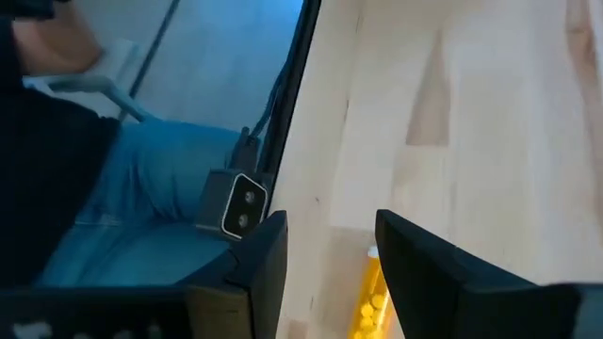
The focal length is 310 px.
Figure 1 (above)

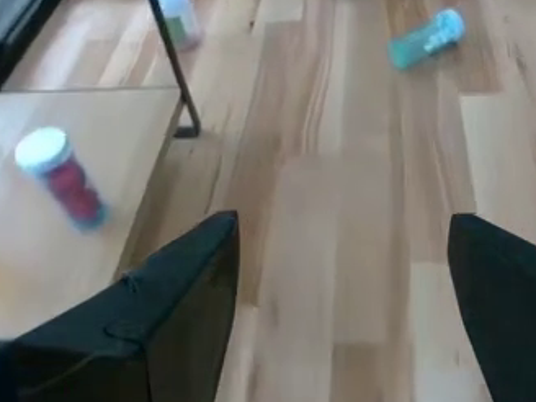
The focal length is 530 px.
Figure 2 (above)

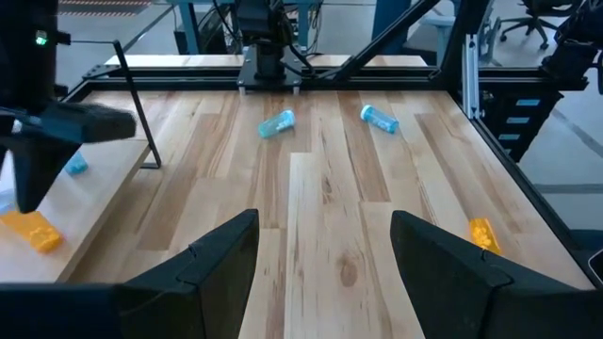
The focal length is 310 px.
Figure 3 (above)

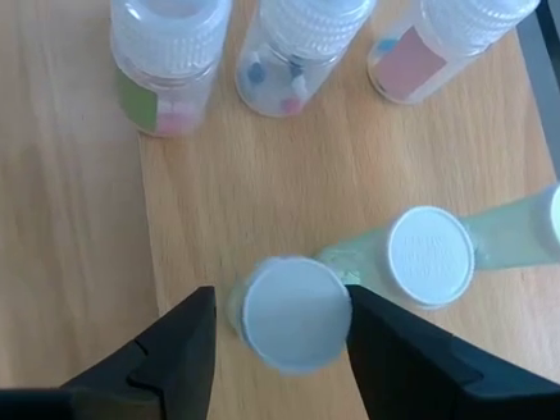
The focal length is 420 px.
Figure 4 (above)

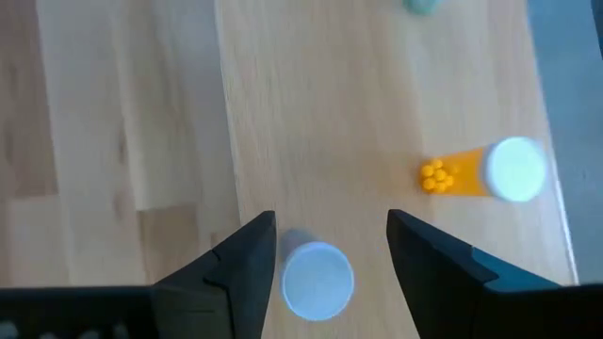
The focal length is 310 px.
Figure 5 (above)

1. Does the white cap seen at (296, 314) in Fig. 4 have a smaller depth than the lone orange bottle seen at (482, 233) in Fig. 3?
yep
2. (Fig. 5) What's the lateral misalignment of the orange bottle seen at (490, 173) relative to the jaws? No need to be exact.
6cm right
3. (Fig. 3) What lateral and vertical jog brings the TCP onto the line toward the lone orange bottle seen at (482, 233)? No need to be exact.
19cm right, 13cm down
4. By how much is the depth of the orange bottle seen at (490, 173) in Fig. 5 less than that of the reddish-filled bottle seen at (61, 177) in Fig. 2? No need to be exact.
16cm
